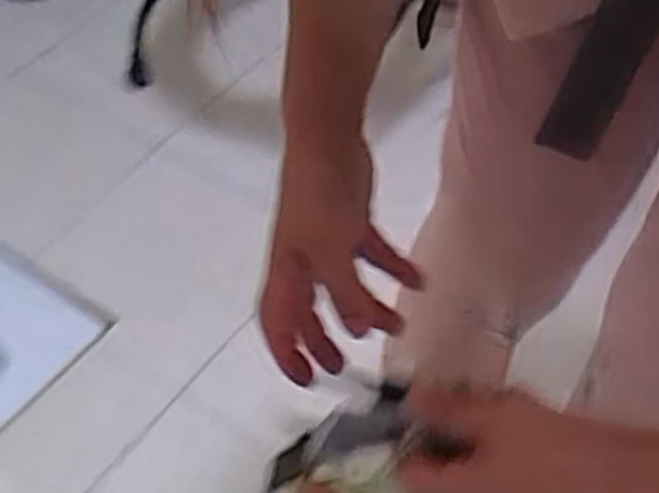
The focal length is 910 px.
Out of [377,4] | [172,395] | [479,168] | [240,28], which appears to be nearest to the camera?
[377,4]

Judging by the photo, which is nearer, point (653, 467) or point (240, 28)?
point (653, 467)

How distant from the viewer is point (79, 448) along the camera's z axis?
1037 mm

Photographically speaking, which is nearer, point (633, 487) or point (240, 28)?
point (633, 487)

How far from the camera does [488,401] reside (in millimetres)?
459

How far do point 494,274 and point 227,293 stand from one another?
546mm

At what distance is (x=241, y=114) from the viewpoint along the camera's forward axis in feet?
4.720

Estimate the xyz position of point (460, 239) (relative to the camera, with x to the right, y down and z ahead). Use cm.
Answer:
(9.3, -0.4, 66.3)

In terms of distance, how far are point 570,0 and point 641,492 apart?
25.5 centimetres

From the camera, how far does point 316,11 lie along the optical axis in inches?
18.93

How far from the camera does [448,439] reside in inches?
18.04

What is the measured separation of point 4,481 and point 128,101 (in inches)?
33.69

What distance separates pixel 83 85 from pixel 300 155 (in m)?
1.276

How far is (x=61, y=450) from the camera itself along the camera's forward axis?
103.6 cm

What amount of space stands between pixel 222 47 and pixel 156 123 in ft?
1.022

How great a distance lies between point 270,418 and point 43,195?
70.5 cm

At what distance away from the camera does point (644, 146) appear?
1.973 feet

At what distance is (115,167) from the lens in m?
1.620

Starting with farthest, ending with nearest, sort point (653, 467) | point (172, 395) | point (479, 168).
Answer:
point (172, 395) > point (479, 168) > point (653, 467)

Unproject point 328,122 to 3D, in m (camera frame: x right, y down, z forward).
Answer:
(-0.001, -0.065, 0.485)

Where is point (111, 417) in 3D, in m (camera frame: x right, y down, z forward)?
(-0.262, 0.206, 1.067)

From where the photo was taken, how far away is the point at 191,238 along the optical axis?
1208 millimetres
